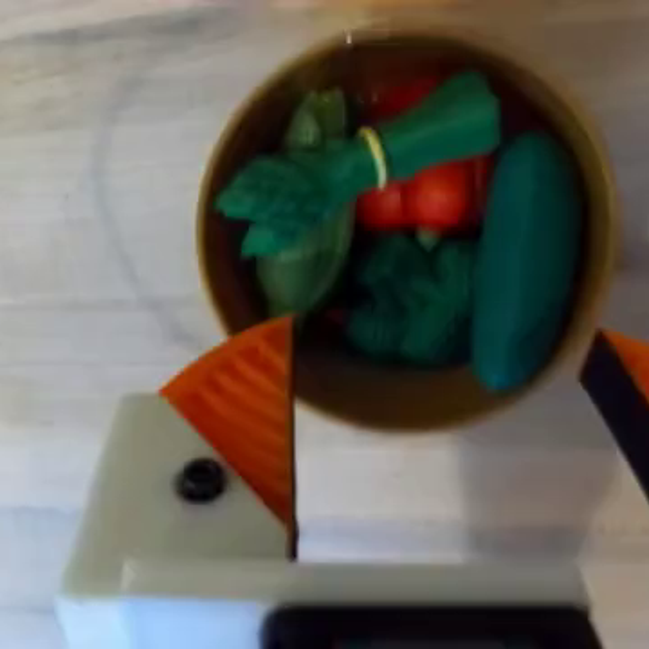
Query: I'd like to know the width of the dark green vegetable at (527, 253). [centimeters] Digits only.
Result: 3.2
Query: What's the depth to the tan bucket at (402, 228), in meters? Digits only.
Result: 0.249
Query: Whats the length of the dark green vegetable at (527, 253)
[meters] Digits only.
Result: 0.085
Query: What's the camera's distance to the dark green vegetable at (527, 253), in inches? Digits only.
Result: 8.4
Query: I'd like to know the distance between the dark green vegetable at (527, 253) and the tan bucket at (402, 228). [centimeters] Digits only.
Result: 5.1
